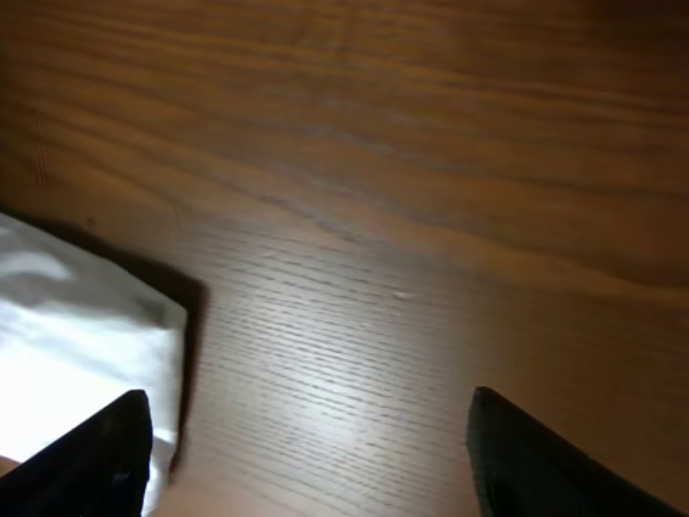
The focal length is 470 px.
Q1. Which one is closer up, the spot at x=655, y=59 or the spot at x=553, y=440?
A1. The spot at x=553, y=440.

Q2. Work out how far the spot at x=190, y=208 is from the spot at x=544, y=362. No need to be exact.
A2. 193 millimetres.

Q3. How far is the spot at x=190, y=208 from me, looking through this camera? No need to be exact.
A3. 243 millimetres.

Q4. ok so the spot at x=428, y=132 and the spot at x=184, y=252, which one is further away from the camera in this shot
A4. The spot at x=184, y=252.

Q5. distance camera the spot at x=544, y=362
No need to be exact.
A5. 230 millimetres.

